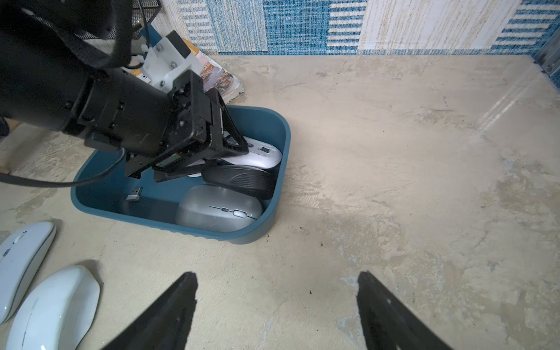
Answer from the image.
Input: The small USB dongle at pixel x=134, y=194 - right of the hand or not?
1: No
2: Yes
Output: 1
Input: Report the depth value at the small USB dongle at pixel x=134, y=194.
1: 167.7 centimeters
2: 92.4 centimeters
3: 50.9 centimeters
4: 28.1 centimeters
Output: 4
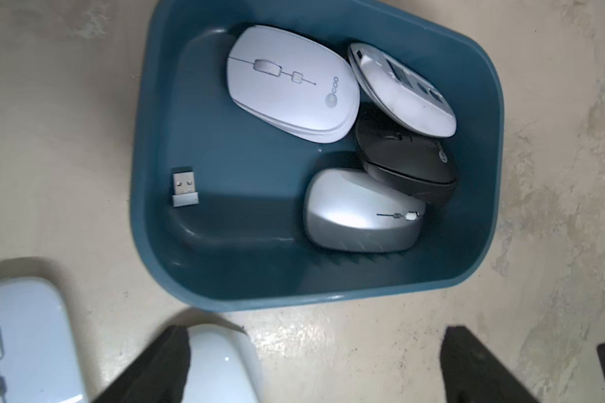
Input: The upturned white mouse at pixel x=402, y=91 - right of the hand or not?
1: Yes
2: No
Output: 1
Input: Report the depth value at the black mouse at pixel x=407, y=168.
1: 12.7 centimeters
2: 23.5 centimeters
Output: 2
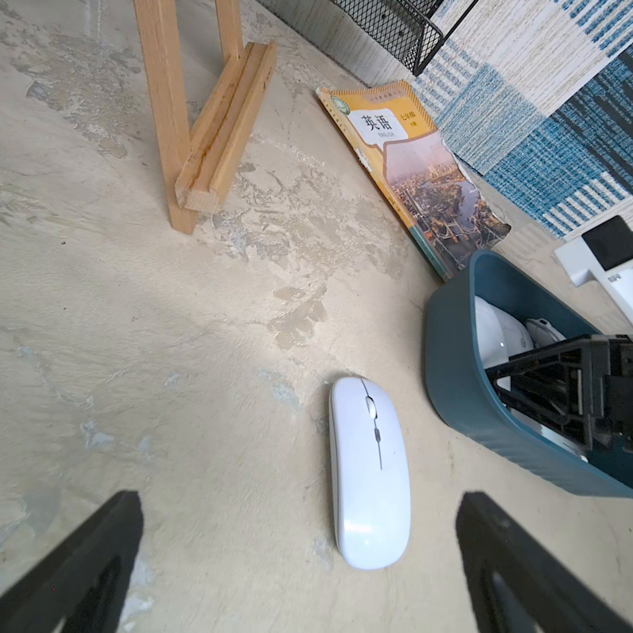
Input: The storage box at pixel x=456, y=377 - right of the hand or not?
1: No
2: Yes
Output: 2
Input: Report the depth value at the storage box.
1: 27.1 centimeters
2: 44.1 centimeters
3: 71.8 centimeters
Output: 1
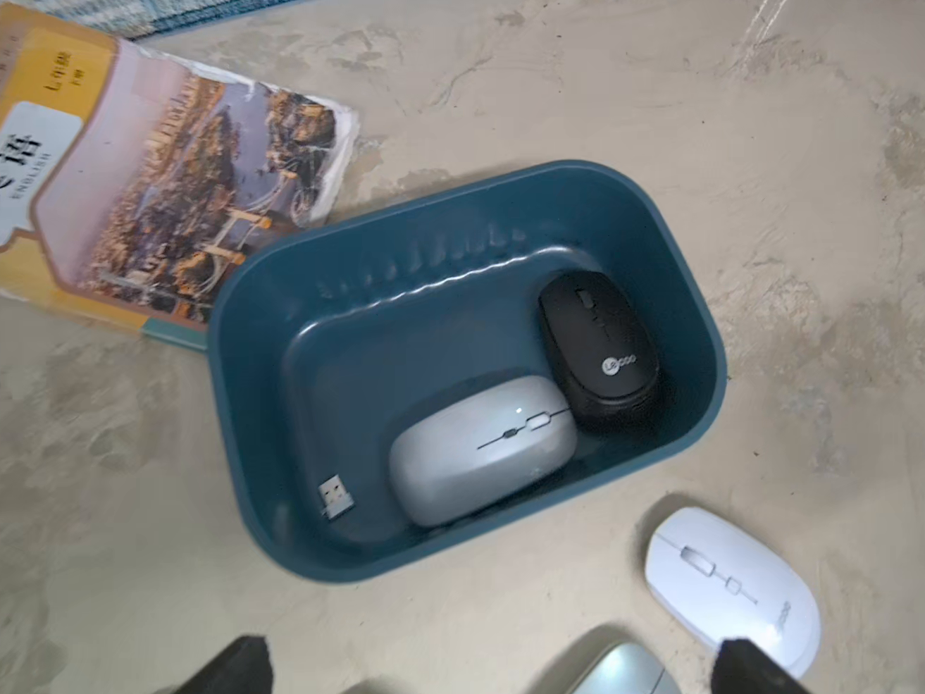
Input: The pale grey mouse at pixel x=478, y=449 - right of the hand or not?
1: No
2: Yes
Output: 1
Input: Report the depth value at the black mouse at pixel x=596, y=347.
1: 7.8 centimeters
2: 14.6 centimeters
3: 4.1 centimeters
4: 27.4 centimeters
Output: 4
